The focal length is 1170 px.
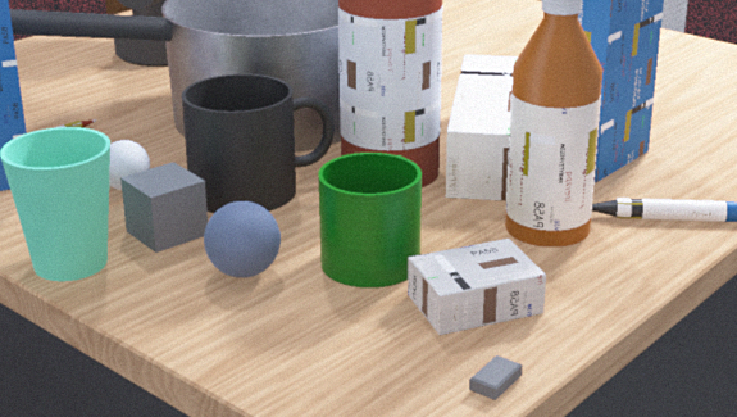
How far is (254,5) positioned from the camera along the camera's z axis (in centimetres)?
122.1

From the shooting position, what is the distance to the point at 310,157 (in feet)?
3.34

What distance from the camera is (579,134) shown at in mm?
882

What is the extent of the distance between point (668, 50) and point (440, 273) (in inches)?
25.73

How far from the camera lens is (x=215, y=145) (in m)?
0.95

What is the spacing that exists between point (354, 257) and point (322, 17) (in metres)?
0.43

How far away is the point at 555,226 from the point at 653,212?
0.10 m

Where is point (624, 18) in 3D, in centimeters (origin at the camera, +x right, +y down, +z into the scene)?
(21.6, -16.0, 97.9)

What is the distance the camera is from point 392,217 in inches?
33.24

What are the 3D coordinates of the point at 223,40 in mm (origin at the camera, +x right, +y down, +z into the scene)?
(-129, -149, 1042)

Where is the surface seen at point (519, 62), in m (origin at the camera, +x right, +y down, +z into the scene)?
(0.115, -0.111, 0.883)

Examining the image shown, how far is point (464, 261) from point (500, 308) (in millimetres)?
44

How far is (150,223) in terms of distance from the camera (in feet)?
2.99

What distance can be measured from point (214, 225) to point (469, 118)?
26.0cm

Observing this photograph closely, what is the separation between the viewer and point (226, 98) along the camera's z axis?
102.0 cm

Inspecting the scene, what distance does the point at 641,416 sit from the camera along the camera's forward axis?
2.26 m

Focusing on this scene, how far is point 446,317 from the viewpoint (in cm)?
80.2
